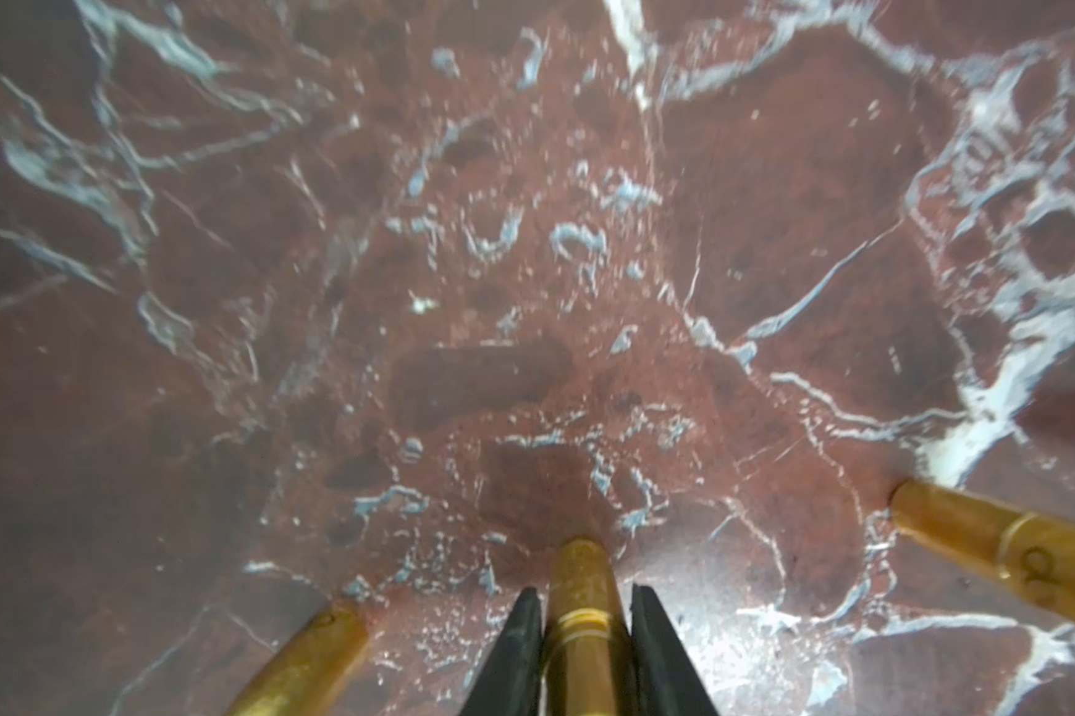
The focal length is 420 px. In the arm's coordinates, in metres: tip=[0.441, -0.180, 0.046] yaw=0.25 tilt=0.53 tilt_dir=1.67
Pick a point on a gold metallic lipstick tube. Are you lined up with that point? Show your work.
Gold metallic lipstick tube: at (1000, 538)
Where the gripper would land: (585, 603)
Offset right in the image ~ 0.098 m
Offset up in the image ~ 0.012 m
Image right, in the arm's axes = (cos(yaw), sin(yaw)) = (cos(0.25), sin(0.25)) = (0.969, 0.247)
Image up, in the arm's axes = (-sin(yaw), cos(yaw)) = (-0.247, 0.969)
Move = offset right * image right + offset up * image up = 0.098 * (0.969, 0.247) + 0.012 * (-0.247, 0.969) = (0.092, 0.036) m
New position = tip + move = (0.441, -0.180) + (0.092, 0.036) = (0.533, -0.144) m
Distance to move = sqrt(0.092**2 + 0.036**2) = 0.099 m
Lined up (within 0.02 m)? 0.099 >= 0.02, so no
